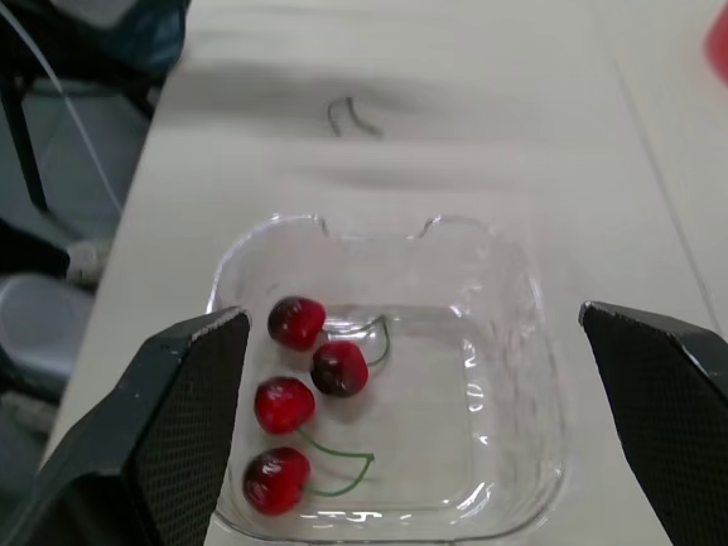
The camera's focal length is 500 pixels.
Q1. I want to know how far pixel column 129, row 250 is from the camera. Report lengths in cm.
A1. 34 cm

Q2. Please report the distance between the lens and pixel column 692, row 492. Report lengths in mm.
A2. 67 mm

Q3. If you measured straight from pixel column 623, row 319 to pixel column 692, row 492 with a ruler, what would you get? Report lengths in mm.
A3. 30 mm

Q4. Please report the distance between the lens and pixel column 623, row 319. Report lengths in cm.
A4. 9 cm

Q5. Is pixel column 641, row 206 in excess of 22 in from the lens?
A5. no

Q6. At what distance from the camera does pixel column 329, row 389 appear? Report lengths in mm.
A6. 264 mm

